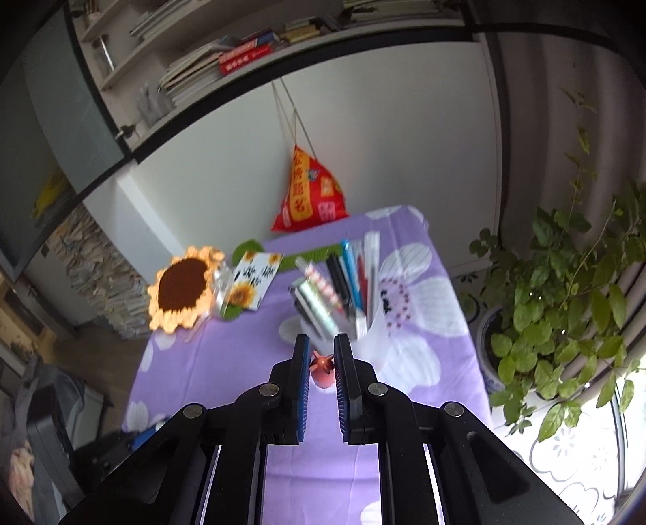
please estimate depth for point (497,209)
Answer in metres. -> About 0.681 metres.
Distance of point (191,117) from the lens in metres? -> About 0.513 metres.
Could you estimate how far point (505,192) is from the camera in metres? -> About 0.655 metres.
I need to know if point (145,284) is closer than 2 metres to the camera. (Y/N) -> Y.
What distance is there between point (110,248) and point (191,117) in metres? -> About 0.721 metres.
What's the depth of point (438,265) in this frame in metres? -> About 0.330 metres.
